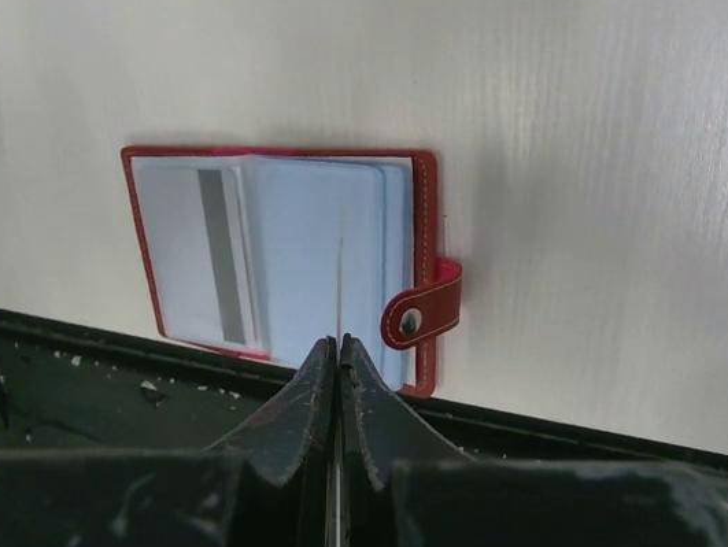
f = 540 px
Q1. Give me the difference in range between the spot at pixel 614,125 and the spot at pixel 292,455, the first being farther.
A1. 9.7 cm.

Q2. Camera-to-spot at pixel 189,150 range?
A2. 24.1 cm.

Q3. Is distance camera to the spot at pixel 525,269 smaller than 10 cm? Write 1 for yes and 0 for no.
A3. 0

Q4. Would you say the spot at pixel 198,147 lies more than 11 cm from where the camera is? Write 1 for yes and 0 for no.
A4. 1

